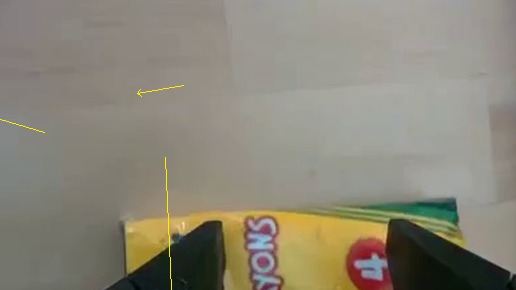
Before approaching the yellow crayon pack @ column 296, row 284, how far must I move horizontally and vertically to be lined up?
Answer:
0.2 inches to the left / 0.4 inches down.
